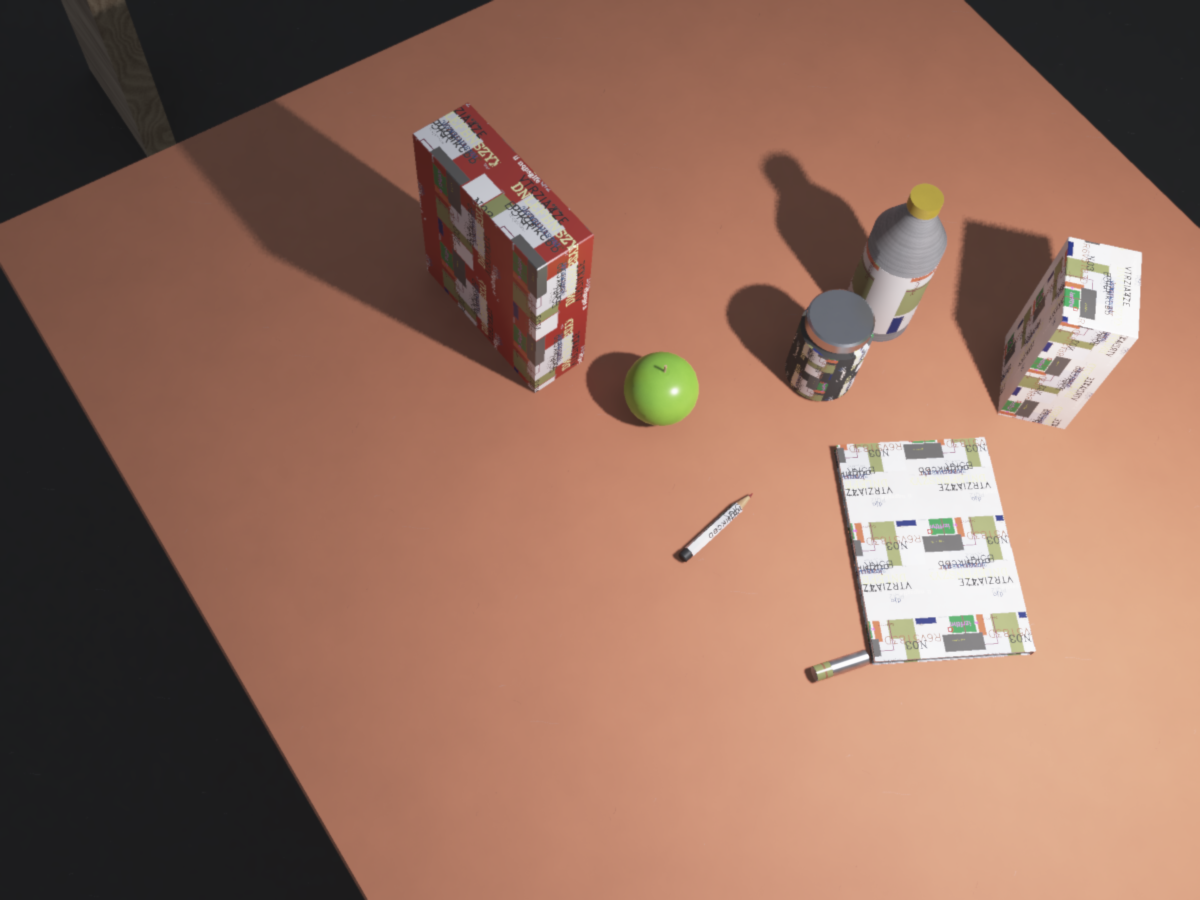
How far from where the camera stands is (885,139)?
1.427 meters

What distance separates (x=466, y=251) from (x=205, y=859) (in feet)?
3.239

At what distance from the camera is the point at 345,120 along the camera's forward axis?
55.07 inches

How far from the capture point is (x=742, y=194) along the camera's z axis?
138.4cm

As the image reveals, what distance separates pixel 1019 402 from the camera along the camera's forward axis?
4.113ft

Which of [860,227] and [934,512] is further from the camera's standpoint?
[860,227]

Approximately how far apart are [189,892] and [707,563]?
94.7 cm

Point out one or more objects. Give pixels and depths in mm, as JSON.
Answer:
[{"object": "jar", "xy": [830, 345], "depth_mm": 1186}, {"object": "box", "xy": [1071, 332], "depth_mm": 1139}]

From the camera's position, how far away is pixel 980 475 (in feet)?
4.060

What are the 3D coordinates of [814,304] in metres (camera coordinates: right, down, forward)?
(0.196, -0.133, 1.202)

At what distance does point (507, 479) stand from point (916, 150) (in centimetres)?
59.0

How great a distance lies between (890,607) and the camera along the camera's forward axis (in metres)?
1.173

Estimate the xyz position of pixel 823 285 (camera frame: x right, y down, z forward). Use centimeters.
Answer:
(22.8, -16.8, 133.8)

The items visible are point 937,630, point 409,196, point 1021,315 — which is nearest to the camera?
point 937,630

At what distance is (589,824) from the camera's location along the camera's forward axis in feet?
3.562

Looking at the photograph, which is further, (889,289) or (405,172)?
(405,172)

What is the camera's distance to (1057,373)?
1.198 metres

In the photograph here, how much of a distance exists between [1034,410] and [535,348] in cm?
48.4
